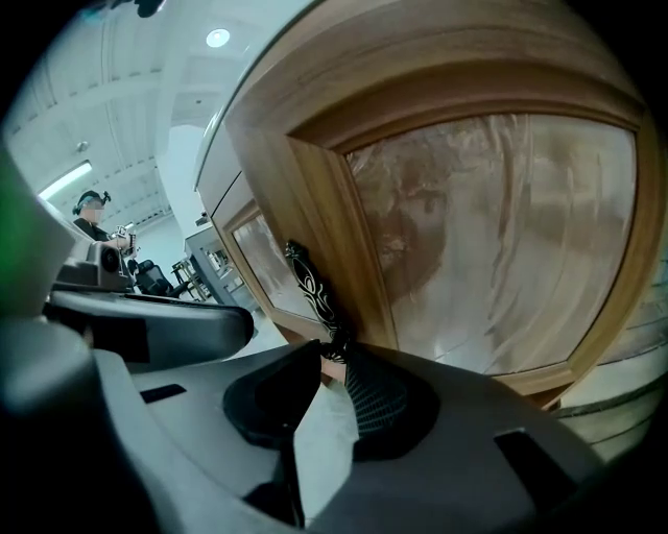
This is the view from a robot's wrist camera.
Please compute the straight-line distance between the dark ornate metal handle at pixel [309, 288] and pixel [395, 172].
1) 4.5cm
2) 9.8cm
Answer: 2)
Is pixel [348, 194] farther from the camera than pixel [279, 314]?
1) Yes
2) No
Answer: 2)
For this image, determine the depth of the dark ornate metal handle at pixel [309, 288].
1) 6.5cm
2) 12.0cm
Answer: 2)
